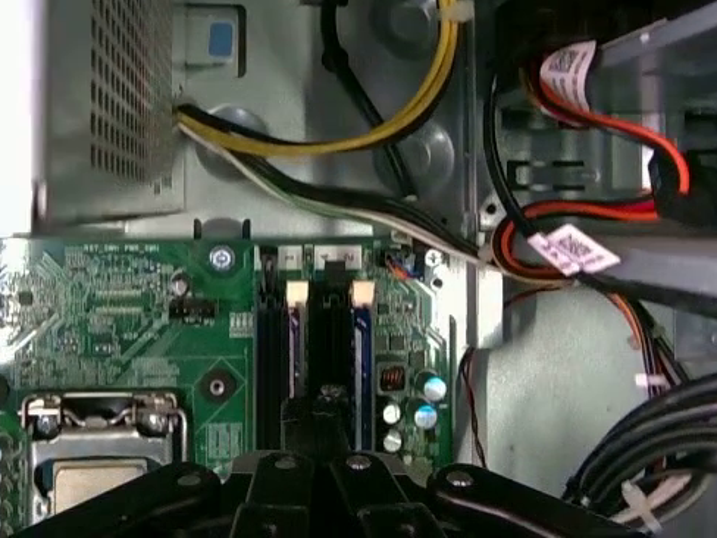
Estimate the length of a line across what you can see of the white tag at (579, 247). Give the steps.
Actual span ≈ 1.3 cm
Opposite edges: (554, 230), (606, 267)
Apparent span = √((606 − 554)² + (267 − 230)²) = 64 px
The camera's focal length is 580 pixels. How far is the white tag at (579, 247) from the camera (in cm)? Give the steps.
Depth = focal length × actual span / apparent span = 580 × 1.3 / 64 = 11.8 cm
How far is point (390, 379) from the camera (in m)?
0.194
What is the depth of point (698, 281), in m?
0.108
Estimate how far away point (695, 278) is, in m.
0.108
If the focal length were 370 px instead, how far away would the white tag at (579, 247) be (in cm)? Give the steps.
Depth = focal length × actual span / apparent span = 370 × 1.3 / 64 = 7.5 cm
